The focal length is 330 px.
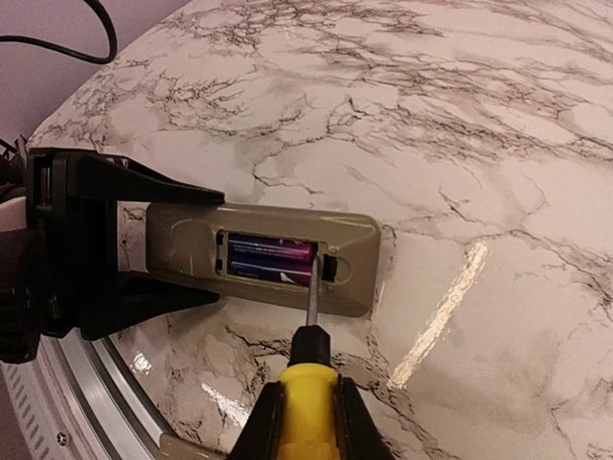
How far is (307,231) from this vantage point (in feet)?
0.488

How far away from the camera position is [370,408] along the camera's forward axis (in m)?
0.136

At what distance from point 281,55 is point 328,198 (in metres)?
0.198

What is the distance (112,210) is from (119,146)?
0.163m

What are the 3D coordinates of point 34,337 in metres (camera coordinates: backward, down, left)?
(-0.080, 0.036, 0.086)

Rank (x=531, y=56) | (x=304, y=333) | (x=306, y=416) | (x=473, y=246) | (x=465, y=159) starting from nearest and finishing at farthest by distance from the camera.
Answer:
(x=306, y=416)
(x=304, y=333)
(x=473, y=246)
(x=465, y=159)
(x=531, y=56)

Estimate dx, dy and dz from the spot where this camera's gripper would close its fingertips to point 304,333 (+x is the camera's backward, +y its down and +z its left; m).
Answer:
(-0.012, -0.017, 0.001)

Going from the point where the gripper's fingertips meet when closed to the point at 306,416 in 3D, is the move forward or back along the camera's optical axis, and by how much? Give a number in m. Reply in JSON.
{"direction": "back", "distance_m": 0.018}

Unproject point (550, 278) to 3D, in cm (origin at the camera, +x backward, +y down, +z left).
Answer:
(-13.9, 2.7, -13.3)

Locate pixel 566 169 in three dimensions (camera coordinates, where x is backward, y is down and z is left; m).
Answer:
(-0.166, -0.038, -0.176)

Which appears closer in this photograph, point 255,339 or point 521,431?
point 521,431

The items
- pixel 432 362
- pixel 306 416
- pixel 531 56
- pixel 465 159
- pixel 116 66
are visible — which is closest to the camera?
pixel 306 416

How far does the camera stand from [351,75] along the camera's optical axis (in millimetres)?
263

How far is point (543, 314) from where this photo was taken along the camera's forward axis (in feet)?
0.433

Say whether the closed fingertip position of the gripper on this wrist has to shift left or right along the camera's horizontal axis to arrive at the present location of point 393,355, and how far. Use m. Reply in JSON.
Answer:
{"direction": "right", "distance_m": 0.043}

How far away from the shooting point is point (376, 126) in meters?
0.223

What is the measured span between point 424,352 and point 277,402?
92mm

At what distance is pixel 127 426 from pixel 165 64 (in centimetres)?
42.3

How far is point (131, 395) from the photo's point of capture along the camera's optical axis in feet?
0.546

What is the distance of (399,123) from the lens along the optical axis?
0.722ft

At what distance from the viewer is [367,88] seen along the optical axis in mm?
248

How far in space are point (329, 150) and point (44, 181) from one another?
176 mm

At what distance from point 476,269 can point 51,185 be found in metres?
0.219

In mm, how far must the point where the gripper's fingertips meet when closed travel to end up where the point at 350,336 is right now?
67

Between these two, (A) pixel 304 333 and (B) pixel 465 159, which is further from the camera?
(B) pixel 465 159

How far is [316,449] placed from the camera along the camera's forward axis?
67 mm

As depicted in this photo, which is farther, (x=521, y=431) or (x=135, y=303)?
(x=135, y=303)
